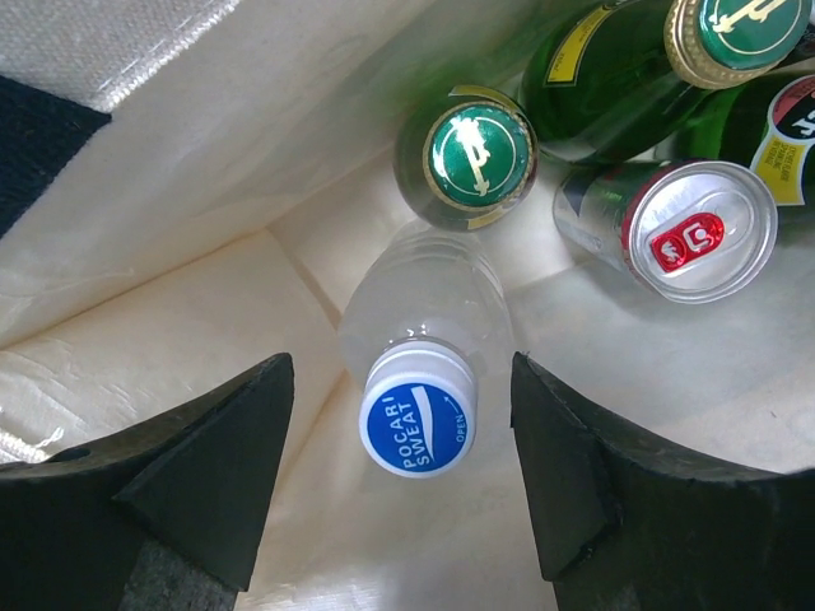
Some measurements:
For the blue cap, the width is 2.8 centimeters.
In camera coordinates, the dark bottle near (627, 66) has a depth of 16.0 centimeters.
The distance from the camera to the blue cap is 12.2 centimeters.
